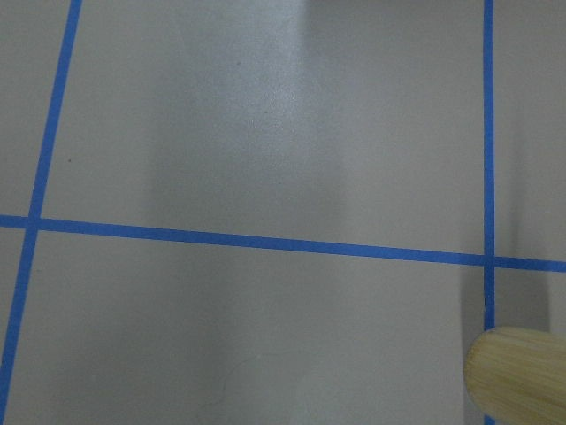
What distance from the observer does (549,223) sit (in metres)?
0.382

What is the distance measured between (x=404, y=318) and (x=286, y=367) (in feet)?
0.363

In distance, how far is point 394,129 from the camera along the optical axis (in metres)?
0.384

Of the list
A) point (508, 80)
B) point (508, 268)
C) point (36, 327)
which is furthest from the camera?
point (508, 80)

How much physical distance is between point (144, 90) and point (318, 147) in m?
0.166

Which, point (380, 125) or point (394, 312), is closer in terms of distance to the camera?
point (394, 312)

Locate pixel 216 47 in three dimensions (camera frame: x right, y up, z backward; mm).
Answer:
(-64, 153, -383)

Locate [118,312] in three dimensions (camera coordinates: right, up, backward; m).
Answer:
(-0.137, -0.084, -0.338)

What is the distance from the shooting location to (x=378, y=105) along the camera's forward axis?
0.387 meters

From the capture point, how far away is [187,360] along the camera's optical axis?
1.106 ft

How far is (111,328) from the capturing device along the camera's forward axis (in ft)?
1.103

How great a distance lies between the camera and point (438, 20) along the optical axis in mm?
407

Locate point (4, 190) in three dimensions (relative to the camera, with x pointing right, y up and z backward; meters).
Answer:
(-0.237, 0.017, -0.346)

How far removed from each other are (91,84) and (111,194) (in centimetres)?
10.3

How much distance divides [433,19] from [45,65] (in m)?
0.371

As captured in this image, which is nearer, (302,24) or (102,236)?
(102,236)

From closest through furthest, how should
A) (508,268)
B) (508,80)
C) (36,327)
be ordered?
1. (36,327)
2. (508,268)
3. (508,80)

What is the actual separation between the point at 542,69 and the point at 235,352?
1.319ft

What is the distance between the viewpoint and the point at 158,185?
358 millimetres

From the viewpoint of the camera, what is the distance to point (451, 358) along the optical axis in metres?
0.355

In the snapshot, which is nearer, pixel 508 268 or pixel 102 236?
pixel 102 236

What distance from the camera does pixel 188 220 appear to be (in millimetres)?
355

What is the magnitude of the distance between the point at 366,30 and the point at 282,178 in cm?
17.0
